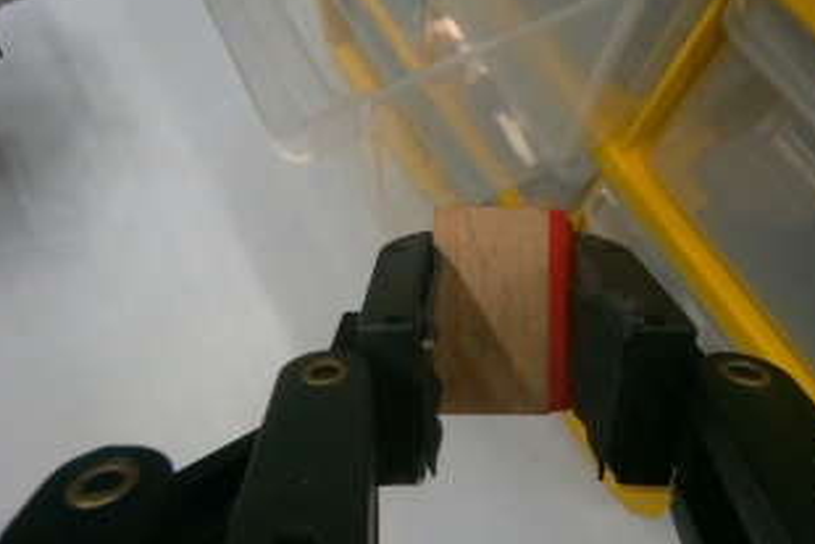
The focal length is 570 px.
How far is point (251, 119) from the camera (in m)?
0.435
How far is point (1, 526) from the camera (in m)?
0.327
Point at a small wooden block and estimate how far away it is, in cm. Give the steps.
Location: (500, 366)
Edges: (502, 208), (502, 413)
Size in pixels = 413 - 208 = 205 px
Physical size ≈ 3.4 cm
Depth = focal length * physical size / size in pixels = 570 * 3.4 / 205 = 9.5 cm
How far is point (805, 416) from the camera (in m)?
0.063
